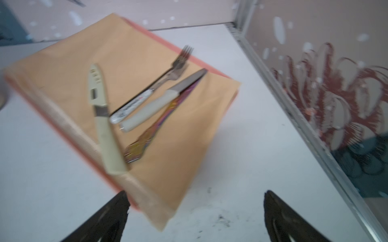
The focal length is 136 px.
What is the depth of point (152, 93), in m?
0.266
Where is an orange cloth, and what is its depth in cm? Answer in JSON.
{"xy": [147, 62], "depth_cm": 30.1}
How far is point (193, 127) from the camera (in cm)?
23.3
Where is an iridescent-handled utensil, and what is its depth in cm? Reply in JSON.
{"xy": [147, 136], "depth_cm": 21.7}
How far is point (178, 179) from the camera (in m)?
0.181
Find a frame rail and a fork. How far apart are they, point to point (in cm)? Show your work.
Frame rail: pixel (294, 109), depth ≈ 31.0 cm
Fork: pixel (178, 62), depth ≈ 30.7 cm
Offset in the image plane ≈ 28.1 cm
Depth offset = 31.0 - 30.7 = 0.3 cm
Straight-line distance = √(offset in the image plane² + depth offset²) = √(28.1² + 0.3²) = 28.1 cm
